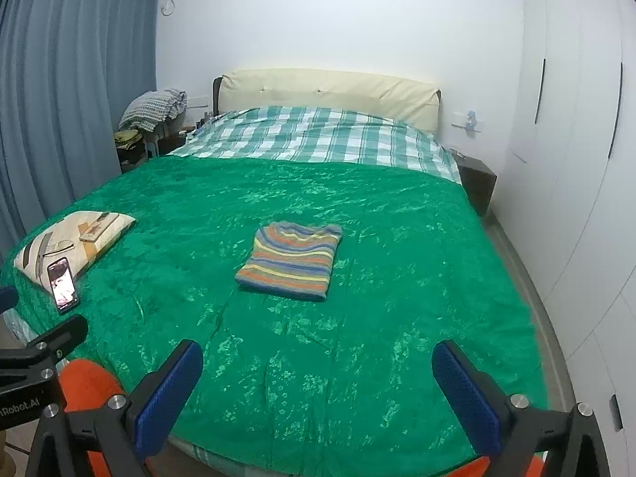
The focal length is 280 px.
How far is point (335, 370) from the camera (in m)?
0.443
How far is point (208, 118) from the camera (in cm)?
194.9
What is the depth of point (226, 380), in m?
0.416
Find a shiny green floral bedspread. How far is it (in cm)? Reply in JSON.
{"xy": [328, 390], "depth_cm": 41.2}
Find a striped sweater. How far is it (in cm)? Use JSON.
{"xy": [290, 261], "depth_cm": 65.7}
